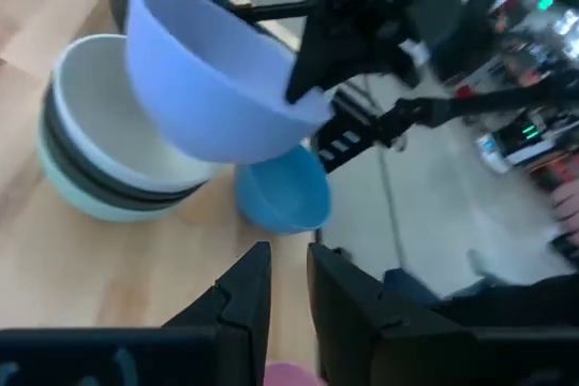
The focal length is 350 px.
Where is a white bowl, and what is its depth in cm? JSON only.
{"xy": [110, 129], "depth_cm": 31.5}
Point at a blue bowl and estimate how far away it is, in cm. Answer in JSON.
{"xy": [282, 186], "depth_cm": 52.0}
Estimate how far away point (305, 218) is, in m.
0.482
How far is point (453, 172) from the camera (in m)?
3.823
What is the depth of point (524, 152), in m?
4.358
